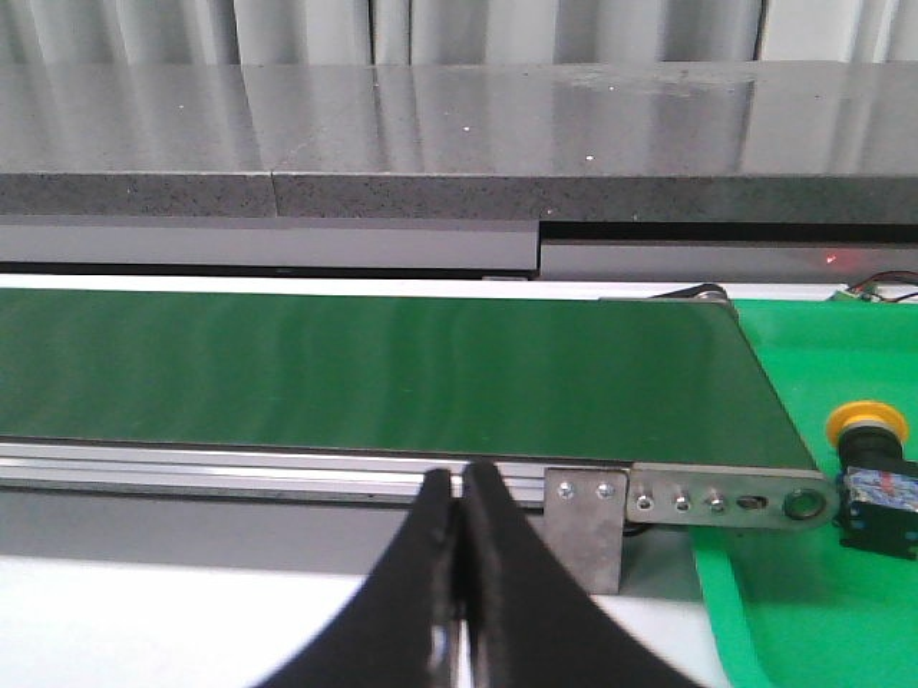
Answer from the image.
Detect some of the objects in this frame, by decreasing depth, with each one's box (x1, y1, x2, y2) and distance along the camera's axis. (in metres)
1. green metal panel: [0, 290, 812, 469], 0.339 m
2. green plastic tray: [693, 301, 918, 688], 0.304 m
3. metal bracket: [544, 469, 628, 593], 0.295 m

